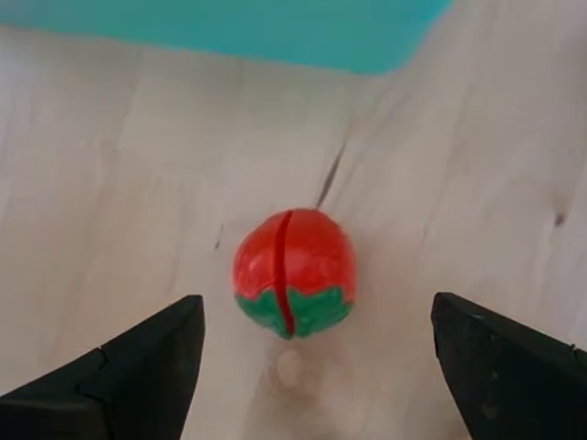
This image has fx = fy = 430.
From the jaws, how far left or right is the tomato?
left by 0.003 meters
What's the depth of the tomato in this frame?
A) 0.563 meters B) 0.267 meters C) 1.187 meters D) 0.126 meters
D)
